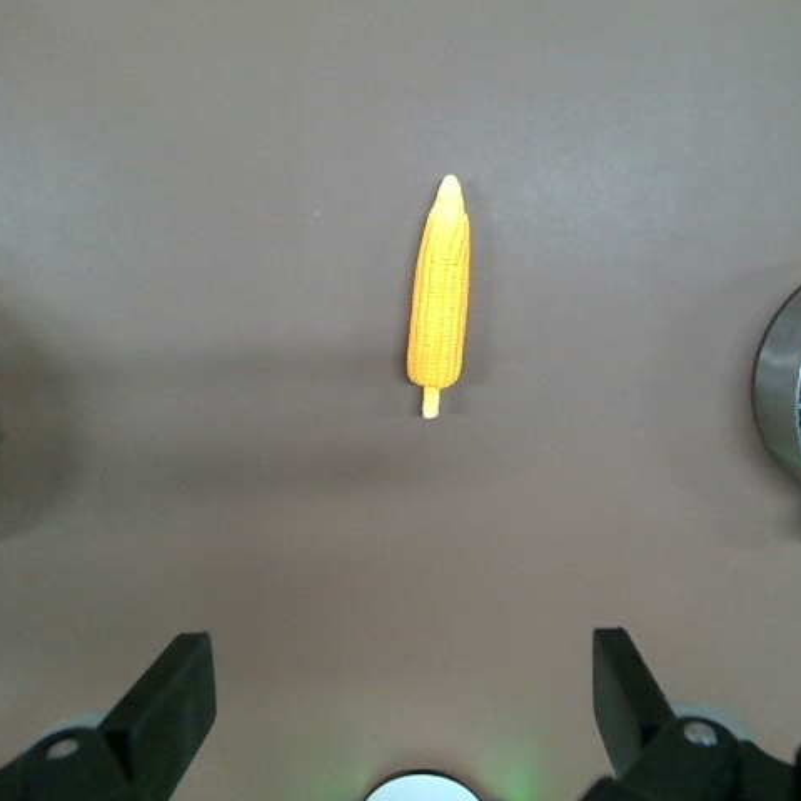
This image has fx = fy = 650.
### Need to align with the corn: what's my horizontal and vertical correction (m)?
right 0.003 meters, up 0.065 meters

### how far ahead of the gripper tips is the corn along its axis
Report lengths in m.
0.404 meters

